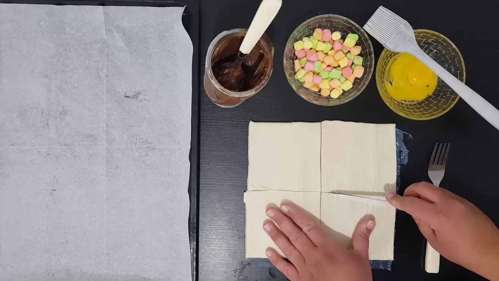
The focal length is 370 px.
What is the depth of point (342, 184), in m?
0.553
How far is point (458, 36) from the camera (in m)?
0.559
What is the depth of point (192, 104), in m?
0.551
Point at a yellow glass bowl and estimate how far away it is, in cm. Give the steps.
Location: (441, 90)
Edges: (401, 115), (449, 40)
Apparent size = sqrt((449 - 401)**2 + (115 - 40)**2) = 89 px
True size ~ 12.9 cm
Depth = focal length * true size / apparent size = 370 * 12.9 / 89 = 53.6 cm
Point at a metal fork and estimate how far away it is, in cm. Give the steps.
Location: (435, 179)
Edges: (430, 272), (440, 144)
Apparent size = sqrt((440 - 430)**2 + (272 - 144)**2) = 128 px
True size ~ 18.9 cm
Depth = focal length * true size / apparent size = 370 * 18.9 / 128 = 54.6 cm
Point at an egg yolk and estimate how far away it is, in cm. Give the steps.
Location: (409, 78)
Edges: (386, 67), (433, 90)
Apparent size = sqrt((433 - 386)**2 + (90 - 67)**2) = 52 px
True size ~ 7.4 cm
Depth = focal length * true size / apparent size = 370 * 7.4 / 52 = 52.7 cm
